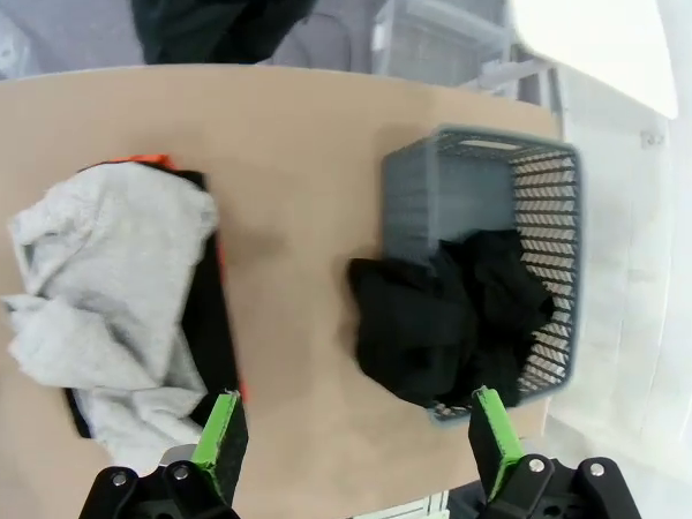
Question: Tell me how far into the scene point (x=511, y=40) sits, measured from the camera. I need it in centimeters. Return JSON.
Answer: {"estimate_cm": 149.9}

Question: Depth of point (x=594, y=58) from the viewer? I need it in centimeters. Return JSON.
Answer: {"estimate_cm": 62.8}

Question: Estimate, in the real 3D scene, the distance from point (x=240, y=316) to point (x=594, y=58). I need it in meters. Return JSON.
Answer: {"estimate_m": 0.759}

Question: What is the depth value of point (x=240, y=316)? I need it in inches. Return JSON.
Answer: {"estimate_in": 17.5}

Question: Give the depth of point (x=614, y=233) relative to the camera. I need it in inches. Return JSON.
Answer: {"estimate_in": 57.1}

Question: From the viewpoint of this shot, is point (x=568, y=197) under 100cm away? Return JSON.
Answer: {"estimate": true}

